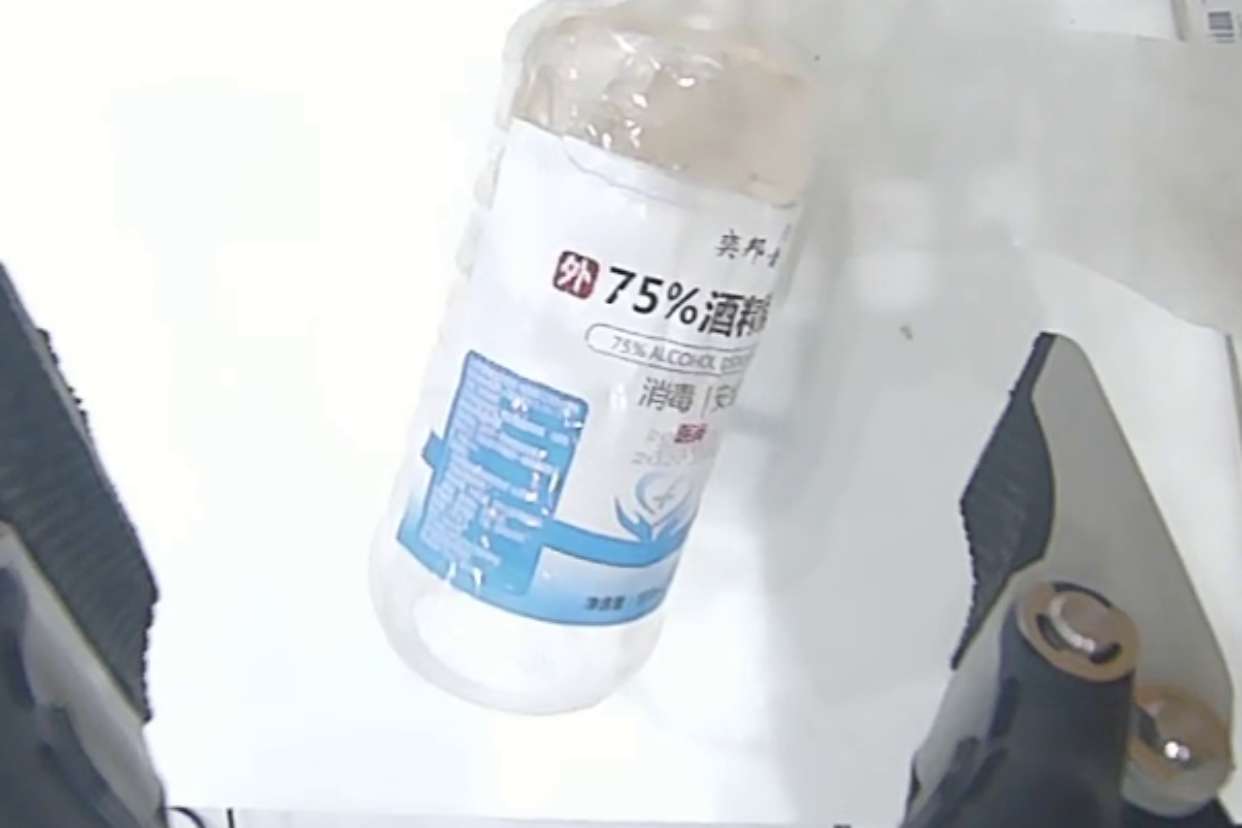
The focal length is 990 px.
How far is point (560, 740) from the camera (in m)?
0.275
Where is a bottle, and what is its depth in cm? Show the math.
Position in the image: (626, 244)
Endpoints: (476, 215), (776, 296)
Size in pixels = √((776 − 476)² + (296 − 215)²) = 311 px
Real size ≈ 5.7 cm
Distance = focal length × real size / size in pixels = 990 × 5.7 / 311 = 18.1 cm
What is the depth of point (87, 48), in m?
0.244
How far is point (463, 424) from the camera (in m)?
0.187
